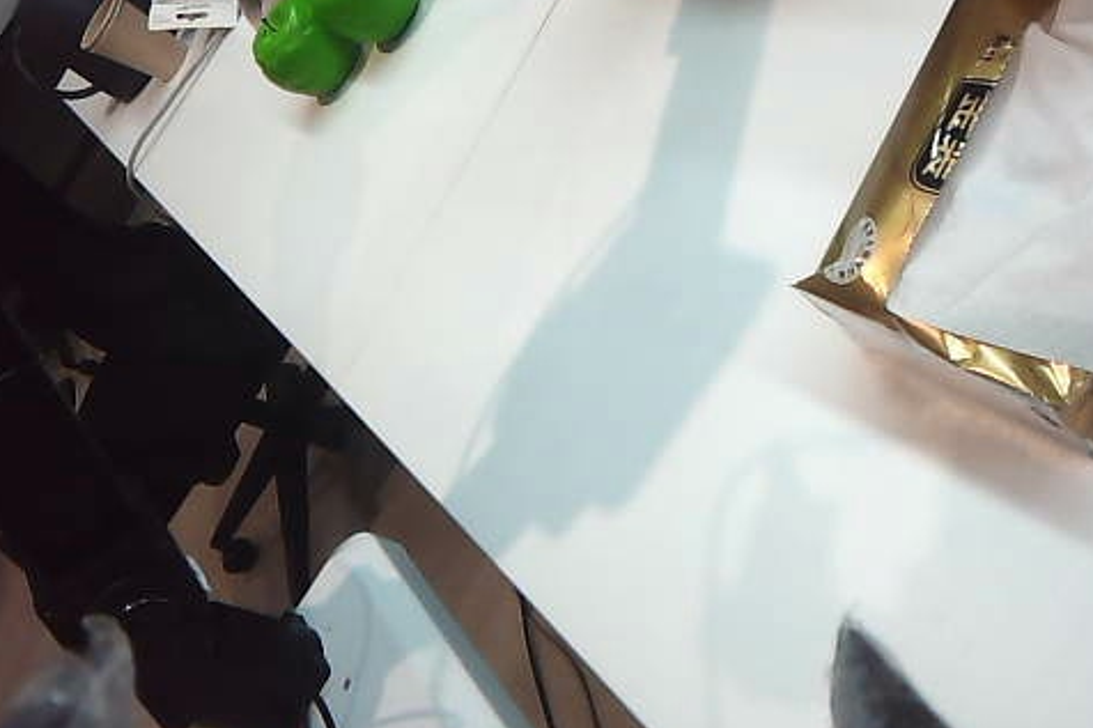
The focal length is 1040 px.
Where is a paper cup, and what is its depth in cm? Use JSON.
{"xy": [120, 35], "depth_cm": 126.2}
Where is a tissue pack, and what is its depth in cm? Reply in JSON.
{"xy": [1073, 403], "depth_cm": 29.2}
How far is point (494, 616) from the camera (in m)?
1.607
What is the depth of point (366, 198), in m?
0.764
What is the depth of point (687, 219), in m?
0.502
